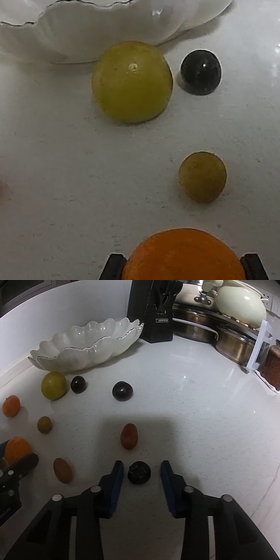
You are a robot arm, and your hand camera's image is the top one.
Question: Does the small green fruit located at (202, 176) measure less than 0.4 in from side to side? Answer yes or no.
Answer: no

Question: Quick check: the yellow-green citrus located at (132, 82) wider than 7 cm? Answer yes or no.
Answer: no

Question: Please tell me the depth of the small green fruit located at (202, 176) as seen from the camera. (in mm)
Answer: It's roughly 140 mm from the lens.

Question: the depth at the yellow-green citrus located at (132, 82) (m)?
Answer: 0.164 m from the camera.

